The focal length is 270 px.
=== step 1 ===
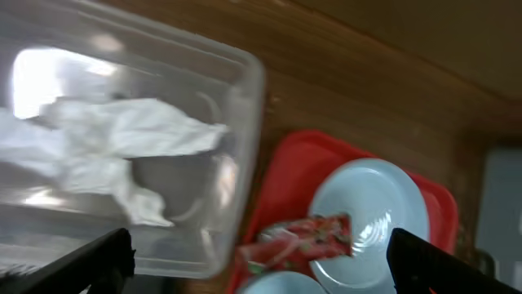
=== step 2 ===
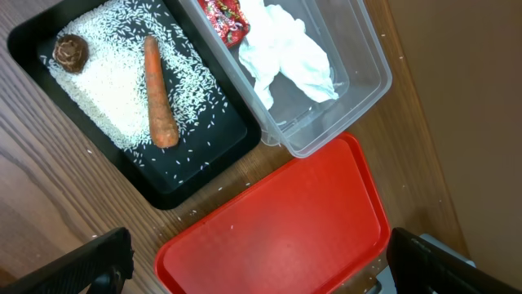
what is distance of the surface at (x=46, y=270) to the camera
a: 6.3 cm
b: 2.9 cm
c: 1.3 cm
a
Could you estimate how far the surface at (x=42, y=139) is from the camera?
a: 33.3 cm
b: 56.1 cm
a
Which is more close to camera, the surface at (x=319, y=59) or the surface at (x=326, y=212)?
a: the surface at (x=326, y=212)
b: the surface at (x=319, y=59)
b
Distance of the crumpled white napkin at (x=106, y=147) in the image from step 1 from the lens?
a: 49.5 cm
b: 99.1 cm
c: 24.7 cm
c
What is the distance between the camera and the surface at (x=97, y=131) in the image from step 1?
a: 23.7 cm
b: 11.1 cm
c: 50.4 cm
a
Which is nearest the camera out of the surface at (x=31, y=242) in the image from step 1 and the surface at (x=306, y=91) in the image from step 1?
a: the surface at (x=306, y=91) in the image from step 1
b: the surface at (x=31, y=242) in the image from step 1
b
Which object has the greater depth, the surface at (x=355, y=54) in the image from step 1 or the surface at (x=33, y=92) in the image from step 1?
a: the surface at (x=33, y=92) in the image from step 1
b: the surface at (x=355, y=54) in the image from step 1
b
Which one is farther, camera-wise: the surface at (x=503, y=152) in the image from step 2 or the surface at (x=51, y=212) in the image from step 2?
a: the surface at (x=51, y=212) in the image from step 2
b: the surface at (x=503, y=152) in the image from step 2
b
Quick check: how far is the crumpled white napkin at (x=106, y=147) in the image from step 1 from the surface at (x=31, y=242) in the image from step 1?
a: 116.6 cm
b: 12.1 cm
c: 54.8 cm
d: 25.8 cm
b
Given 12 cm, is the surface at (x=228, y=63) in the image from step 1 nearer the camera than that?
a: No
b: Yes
a
